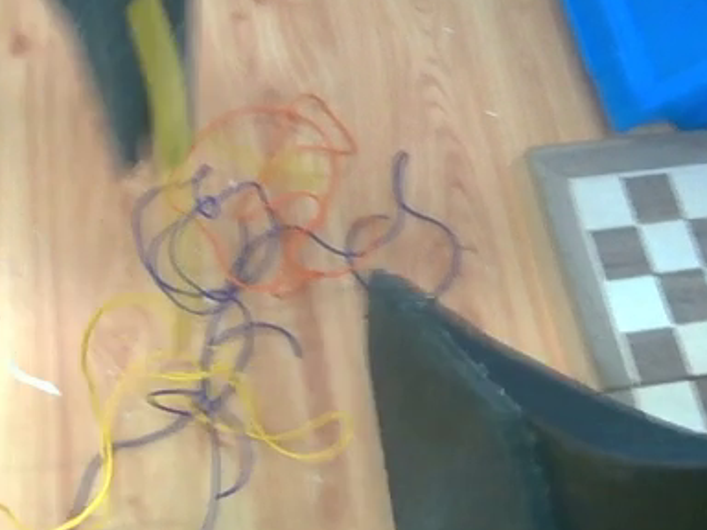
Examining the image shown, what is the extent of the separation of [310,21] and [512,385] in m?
0.453

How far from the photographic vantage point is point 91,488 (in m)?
0.404

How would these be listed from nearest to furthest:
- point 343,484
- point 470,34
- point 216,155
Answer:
point 343,484
point 216,155
point 470,34

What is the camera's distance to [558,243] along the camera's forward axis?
48.1 cm

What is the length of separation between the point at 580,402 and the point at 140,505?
36.0 centimetres

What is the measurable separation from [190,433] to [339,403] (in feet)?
0.275

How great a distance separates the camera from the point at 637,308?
1.578 feet

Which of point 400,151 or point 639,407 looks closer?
point 639,407

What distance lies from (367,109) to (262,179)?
0.276ft

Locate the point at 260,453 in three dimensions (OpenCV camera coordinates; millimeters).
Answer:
(-51, 101, 431)

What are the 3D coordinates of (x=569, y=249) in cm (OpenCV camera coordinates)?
(11.9, -1.0, 48.1)

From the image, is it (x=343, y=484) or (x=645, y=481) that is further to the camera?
(x=343, y=484)

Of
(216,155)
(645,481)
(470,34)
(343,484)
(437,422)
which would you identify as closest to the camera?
(645,481)

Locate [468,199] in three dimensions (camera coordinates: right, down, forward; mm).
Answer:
(67, -41, 504)

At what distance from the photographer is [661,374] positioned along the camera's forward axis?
47.3cm

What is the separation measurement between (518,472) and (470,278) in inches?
16.27

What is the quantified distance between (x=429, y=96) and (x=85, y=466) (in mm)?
306

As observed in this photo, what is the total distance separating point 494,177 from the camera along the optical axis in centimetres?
51.2

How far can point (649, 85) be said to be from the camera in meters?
0.485

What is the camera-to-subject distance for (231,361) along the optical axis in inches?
17.35

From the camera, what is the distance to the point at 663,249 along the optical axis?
49.6 centimetres

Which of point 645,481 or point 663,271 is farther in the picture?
point 663,271

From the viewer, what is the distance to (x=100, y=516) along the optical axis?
1.319 ft
